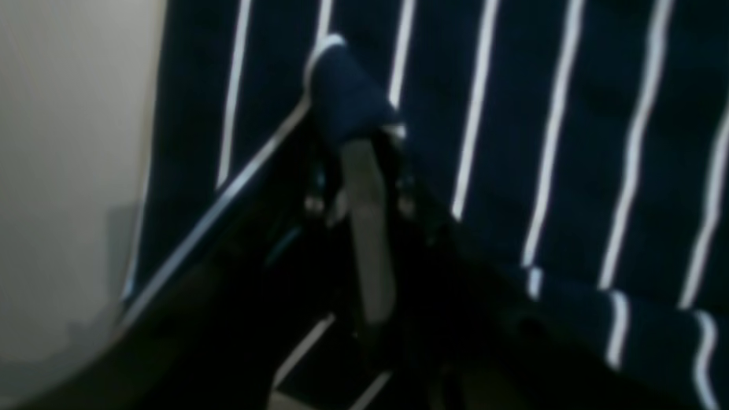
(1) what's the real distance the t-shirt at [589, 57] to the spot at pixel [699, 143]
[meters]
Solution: 0.05 m
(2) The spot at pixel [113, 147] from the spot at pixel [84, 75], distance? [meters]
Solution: 0.03 m
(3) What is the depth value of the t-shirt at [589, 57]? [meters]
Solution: 0.14 m
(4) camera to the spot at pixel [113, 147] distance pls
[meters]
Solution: 0.15 m
